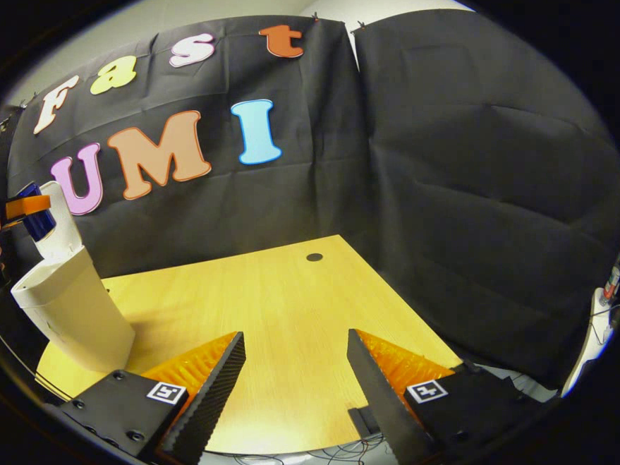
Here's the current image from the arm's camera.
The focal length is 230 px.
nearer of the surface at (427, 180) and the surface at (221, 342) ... The surface at (221, 342).
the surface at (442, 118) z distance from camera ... 24 inches.
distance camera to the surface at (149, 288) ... 25 inches.
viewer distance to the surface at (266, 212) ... 36 inches.
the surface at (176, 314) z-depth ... 20 inches.
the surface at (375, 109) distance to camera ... 34 inches.
